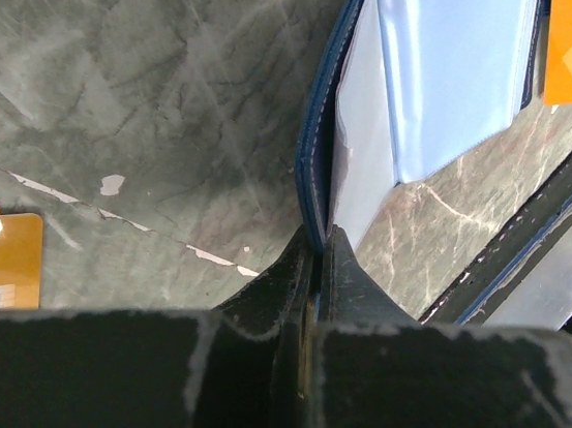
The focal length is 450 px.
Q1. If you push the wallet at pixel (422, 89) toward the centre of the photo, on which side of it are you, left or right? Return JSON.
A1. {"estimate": "right"}

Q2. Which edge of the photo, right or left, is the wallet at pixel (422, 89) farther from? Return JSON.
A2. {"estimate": "left"}

